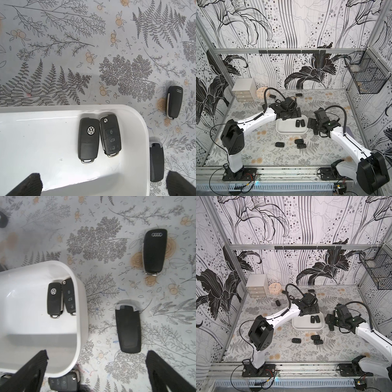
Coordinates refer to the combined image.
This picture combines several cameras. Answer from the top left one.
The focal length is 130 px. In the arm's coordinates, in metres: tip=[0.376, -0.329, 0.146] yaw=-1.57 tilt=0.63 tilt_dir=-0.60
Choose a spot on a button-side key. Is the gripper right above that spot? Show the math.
Button-side key: pixel (110, 137)
Spot straight below the gripper: (71, 139)
Error right in the image ≈ 0.062 m
Error up in the image ≈ 0.002 m
Image right, in the arm's axes = (cos(yaw), sin(yaw)) = (cos(-1.57), sin(-1.57)) = (0.001, -1.000)
Image up, in the arm's axes = (-sin(yaw), cos(yaw)) = (1.000, 0.001)
Move = error right × image right + error up × image up = 0.062 × (0.001, -1.000) + 0.002 × (1.000, 0.001) = (0.002, -0.062) m
Target = tip + move = (0.376, -0.329) + (0.002, -0.062) = (0.378, -0.391) m
Distance to move = √(0.002² + (-0.062)²) = 0.062 m
Lined up (within 0.02 m)? 0.062 ≥ 0.02, so no
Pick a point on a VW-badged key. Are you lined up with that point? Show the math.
VW-badged key: pixel (89, 140)
Spot straight below the gripper: (71, 139)
Error right in the image ≈ 0.025 m
Error up in the image ≈ 0.000 m
Image right, in the arm's axes = (cos(yaw), sin(yaw)) = (cos(-1.57), sin(-1.57)) = (0.001, -1.000)
Image up, in the arm's axes = (-sin(yaw), cos(yaw)) = (1.000, 0.001)
Move = error right × image right + error up × image up = 0.025 × (0.001, -1.000) + 0.000 × (1.000, 0.001) = (0.000, -0.025) m
Target = tip + move = (0.376, -0.329) + (0.000, -0.025) = (0.376, -0.354) m
Distance to move = √(0.000² + (-0.025)²) = 0.025 m
Lined up (within 0.02 m)? 0.025 ≥ 0.02, so no
